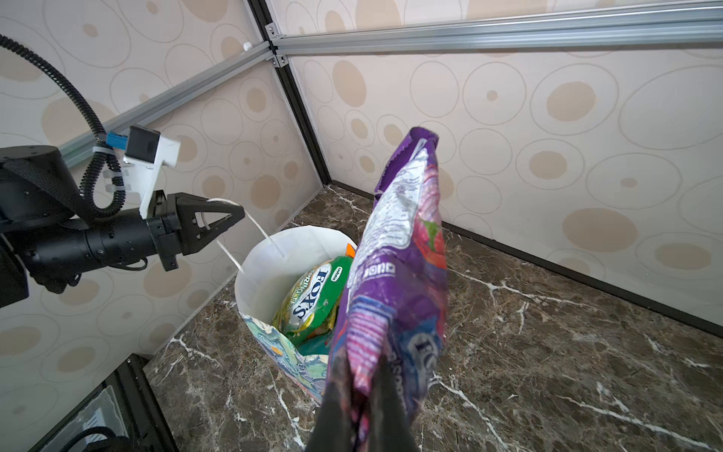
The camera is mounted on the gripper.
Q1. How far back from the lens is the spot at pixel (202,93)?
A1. 56.7 centimetres

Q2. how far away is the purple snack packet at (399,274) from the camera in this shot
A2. 9.4 centimetres

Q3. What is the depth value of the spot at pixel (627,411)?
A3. 38.7 centimetres

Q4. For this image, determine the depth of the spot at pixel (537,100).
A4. 40.5 centimetres

